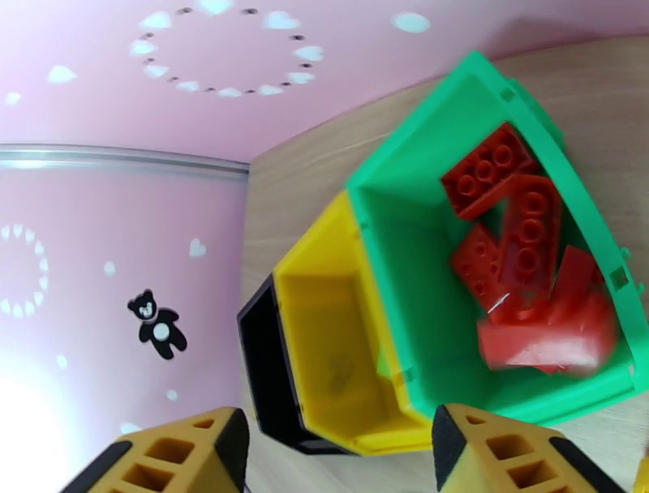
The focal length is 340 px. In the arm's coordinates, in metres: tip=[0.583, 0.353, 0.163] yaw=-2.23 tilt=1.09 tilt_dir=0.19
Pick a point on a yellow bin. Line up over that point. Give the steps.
Yellow bin: pixel (334, 320)
Where the gripper would land: (542, 353)
Offset right in the picture ≈ -0.174 m
Offset up in the picture ≈ 0.022 m
Picture right, in the arm's axes = (cos(yaw), sin(yaw)) = (cos(-2.23), sin(-2.23)) = (-0.612, -0.790)
Picture up, in the arm's axes = (-sin(yaw), cos(yaw)) = (0.790, -0.612)
Move = offset right × picture right + offset up × picture up = -0.174 × (-0.612, -0.790) + 0.022 × (0.790, -0.612) = (0.124, 0.124) m
Goal = tip + move = (0.583, 0.353) + (0.124, 0.124) = (0.707, 0.477) m
Distance to move = √(0.124² + 0.124²) = 0.175 m
Already lined up (within 0.02 m)? 0.175 ≥ 0.02, so no
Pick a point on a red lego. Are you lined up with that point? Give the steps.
Red lego: pixel (528, 255)
Where the gripper would land: (542, 353)
Offset right in the picture ≈ 0.013 m (as if seen from straight overhead; perspective puts the point's pixel left of the landing spot)
Offset up in the picture ≈ 0.055 m
Picture right, in the arm's axes = (cos(yaw), sin(yaw)) = (cos(-2.23), sin(-2.23)) = (-0.612, -0.790)
Picture up, in the arm's axes = (-sin(yaw), cos(yaw)) = (0.790, -0.612)
Move = offset right × picture right + offset up × picture up = 0.013 × (-0.612, -0.790) + 0.055 × (0.790, -0.612) = (0.035, -0.044) m
Goal = tip + move = (0.583, 0.353) + (0.035, -0.044) = (0.618, 0.309) m
Distance to move = √(0.035² + (-0.044)²) = 0.056 m
Lined up (within 0.02 m)? 0.056 ≥ 0.02, so no
